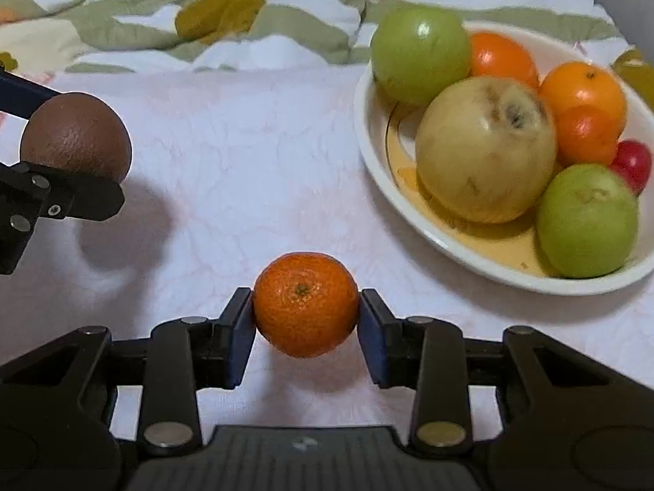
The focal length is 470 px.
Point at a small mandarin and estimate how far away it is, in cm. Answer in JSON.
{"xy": [306, 313], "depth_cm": 12.8}
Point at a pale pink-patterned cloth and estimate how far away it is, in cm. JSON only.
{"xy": [235, 181], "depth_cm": 25.3}
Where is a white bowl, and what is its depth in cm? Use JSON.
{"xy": [608, 280], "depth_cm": 17.0}
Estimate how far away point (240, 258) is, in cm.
22.4
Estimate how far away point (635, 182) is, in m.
0.220
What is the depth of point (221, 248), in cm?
22.7
